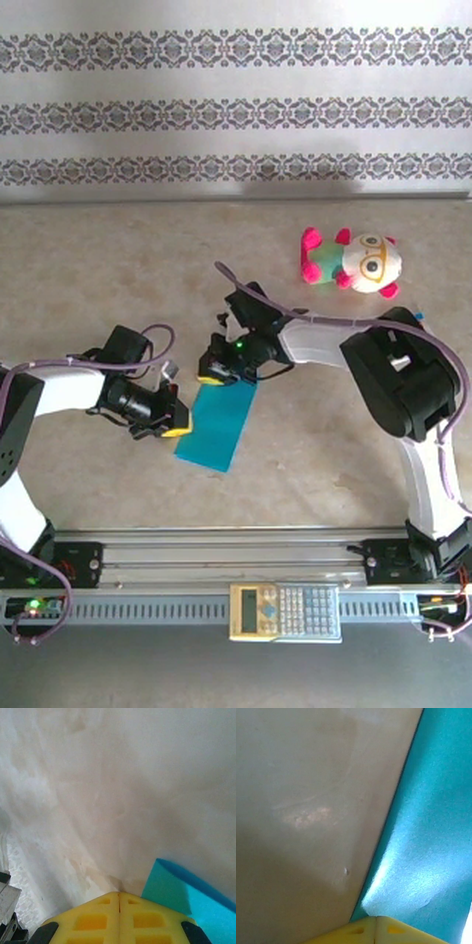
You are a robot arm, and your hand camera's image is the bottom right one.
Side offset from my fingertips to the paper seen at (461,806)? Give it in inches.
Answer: 1.3 in right or so.
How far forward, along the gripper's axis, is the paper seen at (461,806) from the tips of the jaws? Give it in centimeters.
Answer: It's 2.2 cm.
